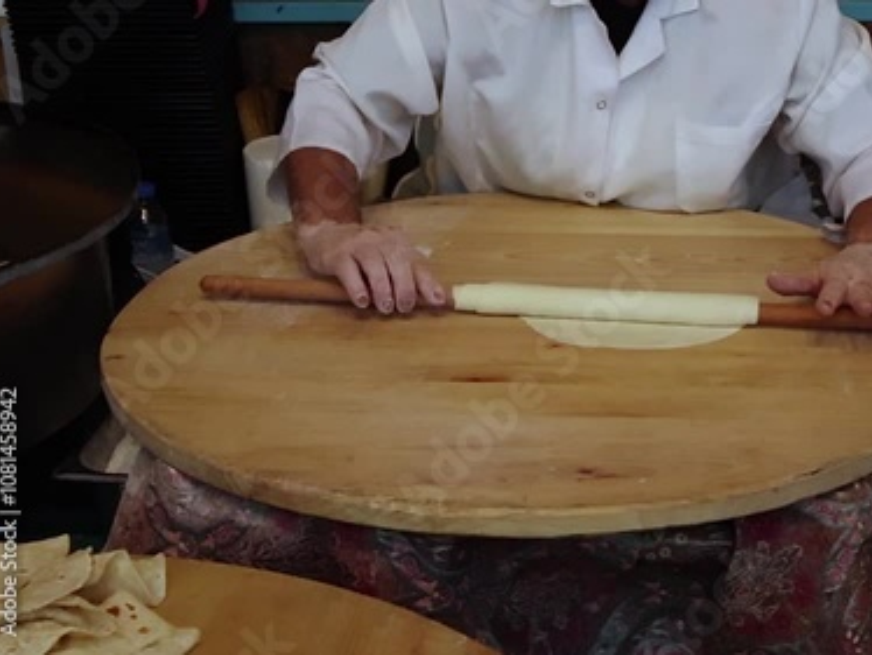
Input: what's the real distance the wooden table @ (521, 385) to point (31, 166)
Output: Measured in 3D, the distance from the wooden table @ (521, 385) to point (31, 166) is 1.12 m.
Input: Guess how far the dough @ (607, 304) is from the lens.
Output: The camera sees the dough @ (607, 304) at a depth of 2.03 m.
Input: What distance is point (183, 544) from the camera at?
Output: Judging by eye, point (183, 544) is 1.88 m from the camera.
